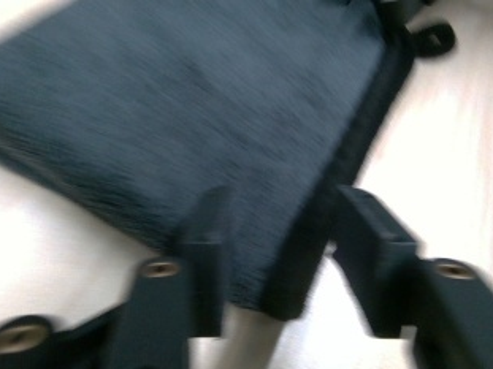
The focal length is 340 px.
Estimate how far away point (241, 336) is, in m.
0.12
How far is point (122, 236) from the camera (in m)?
0.13
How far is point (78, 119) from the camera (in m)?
0.12
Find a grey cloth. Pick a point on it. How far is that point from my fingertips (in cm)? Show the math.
Where the fingertips would meet: at (286, 209), depth ≈ 11.2 cm
Grey cloth: at (146, 102), depth ≈ 13.1 cm
Forward = object depth - fingertip depth = 13.1 - 11.2 = 1.9 cm
Right of the fingertips ≈ -5.2 cm
Down from the fingertips ≈ -4.0 cm
Distance = √(forward² + right² + down²) = √(1.9² + (-5.2)² + (-4.0)²) = 6.8 cm
